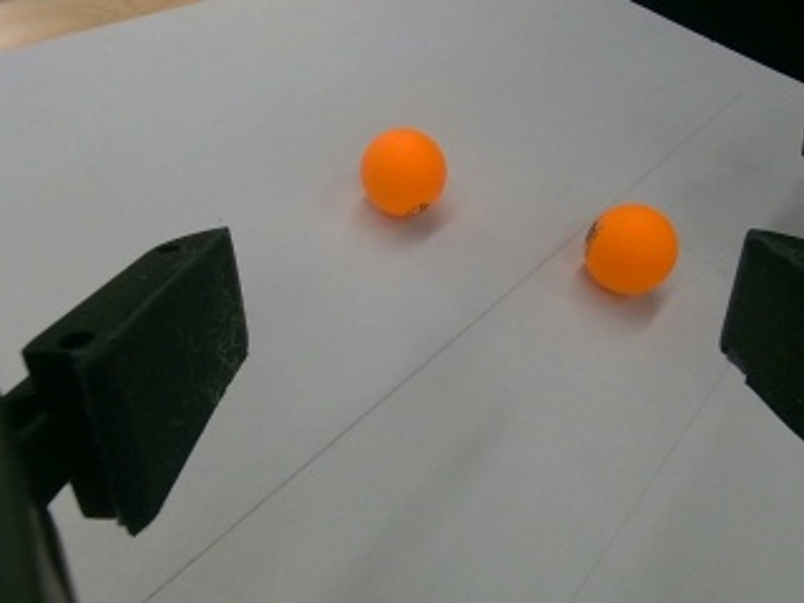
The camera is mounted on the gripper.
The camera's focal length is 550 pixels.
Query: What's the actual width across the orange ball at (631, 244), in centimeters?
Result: 3.8cm
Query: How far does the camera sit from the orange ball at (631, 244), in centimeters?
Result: That's 22.9cm.
